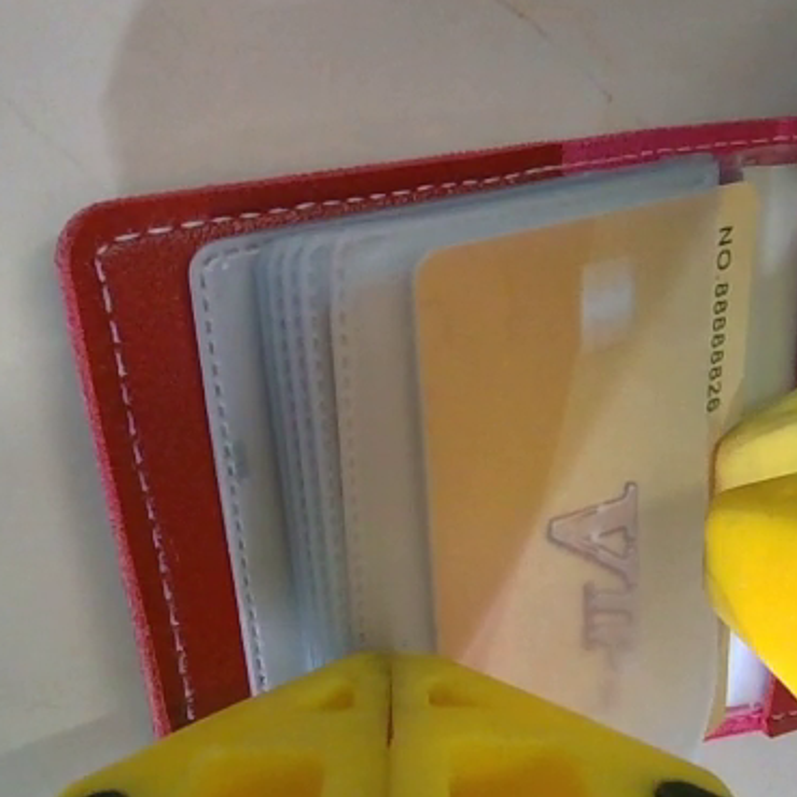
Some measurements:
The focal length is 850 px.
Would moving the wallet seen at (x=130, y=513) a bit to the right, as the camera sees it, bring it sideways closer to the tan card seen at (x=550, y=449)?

Yes.

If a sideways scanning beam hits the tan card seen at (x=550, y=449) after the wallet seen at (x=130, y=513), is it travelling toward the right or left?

Right.

